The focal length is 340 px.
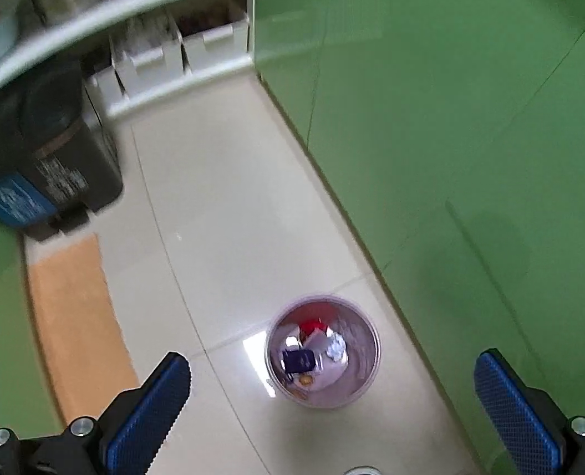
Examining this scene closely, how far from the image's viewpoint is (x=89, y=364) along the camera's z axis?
728mm

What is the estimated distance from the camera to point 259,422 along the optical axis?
0.698m

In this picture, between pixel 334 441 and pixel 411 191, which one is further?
pixel 334 441

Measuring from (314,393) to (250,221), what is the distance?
0.463m

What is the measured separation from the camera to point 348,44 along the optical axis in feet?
1.657

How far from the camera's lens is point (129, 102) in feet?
3.133

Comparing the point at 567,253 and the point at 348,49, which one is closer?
the point at 567,253

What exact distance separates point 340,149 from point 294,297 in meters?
0.364

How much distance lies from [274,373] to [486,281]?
425 mm

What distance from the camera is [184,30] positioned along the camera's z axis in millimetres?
930

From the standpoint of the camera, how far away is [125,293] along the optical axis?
2.650ft

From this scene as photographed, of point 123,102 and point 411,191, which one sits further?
point 123,102

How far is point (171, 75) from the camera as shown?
37.56 inches

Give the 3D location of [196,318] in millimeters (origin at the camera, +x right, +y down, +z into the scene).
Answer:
(-238, 193, 790)

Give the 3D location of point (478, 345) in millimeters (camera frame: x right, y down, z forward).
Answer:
(311, 179, 489)

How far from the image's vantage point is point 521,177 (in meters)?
0.299

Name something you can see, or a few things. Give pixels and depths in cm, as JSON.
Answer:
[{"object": "black pedal bin", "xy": [47, 161], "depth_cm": 62.7}, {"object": "orange mat", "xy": [78, 322], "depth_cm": 77.0}, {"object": "green cabinet fronts", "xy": [497, 122], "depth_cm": 30.2}, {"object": "small round bin", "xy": [322, 352], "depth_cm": 73.6}]

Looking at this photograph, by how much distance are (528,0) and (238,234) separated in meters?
0.795
